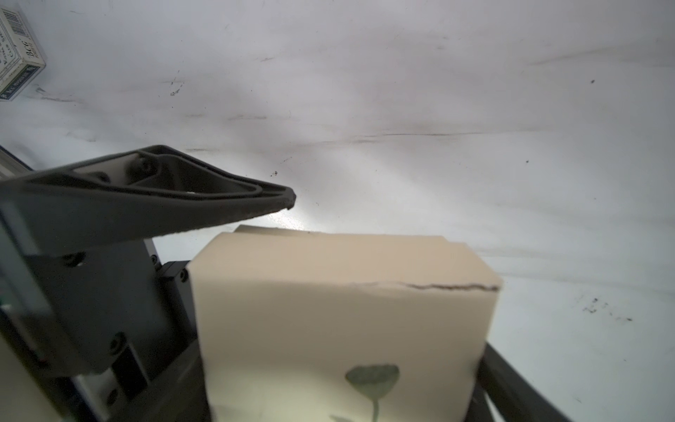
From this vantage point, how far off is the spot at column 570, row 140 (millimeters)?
approximately 198 mm
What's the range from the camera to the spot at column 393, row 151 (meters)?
approximately 0.228 m
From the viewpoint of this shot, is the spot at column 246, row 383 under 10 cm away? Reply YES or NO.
YES
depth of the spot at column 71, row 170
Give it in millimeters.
approximately 70 mm
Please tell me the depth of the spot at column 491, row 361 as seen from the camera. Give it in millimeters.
approximately 65 mm
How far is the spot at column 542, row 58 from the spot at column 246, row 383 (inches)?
approximately 11.1 in
